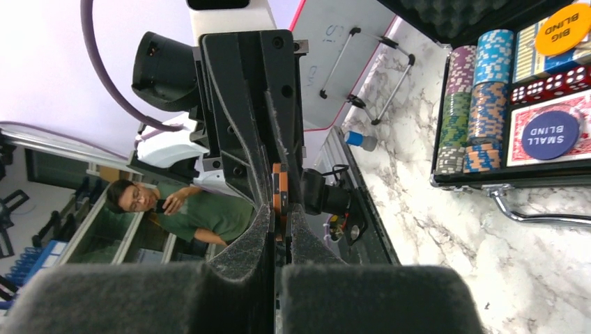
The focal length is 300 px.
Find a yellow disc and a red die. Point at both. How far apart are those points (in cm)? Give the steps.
Yellow disc: pixel (565, 29), depth ≈ 28.6 cm
Red die: pixel (577, 76), depth ≈ 27.8 cm
Difference across the image ≈ 4.7 cm
Depth difference = 28.6 − 27.8 = 0.8 cm
Total distance = √(difference across the image² + depth difference²) = √(4.7² + 0.8²) = 4.8 cm
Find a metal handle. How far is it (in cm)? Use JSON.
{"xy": [557, 219], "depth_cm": 27.9}
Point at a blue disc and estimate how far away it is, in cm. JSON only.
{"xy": [550, 131], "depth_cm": 28.0}
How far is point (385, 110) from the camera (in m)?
0.643
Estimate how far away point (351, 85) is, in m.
0.733
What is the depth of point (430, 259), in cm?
42.6
